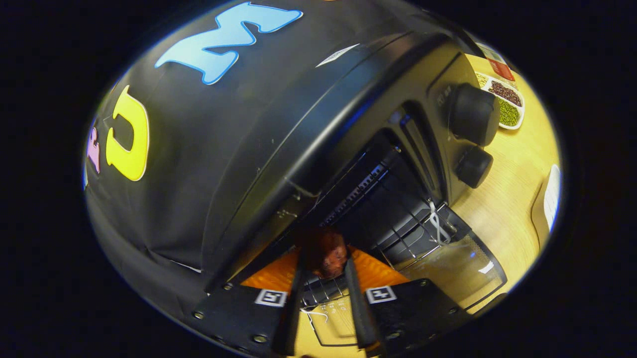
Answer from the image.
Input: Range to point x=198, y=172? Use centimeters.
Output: 33.0 centimeters
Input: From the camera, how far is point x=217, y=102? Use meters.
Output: 0.262 meters
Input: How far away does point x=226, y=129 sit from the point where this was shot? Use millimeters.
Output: 306 millimeters
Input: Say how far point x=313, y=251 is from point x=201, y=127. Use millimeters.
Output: 379 millimeters
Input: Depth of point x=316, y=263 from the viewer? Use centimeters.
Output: 10.3 centimeters
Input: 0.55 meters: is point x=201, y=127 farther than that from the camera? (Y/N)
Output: N
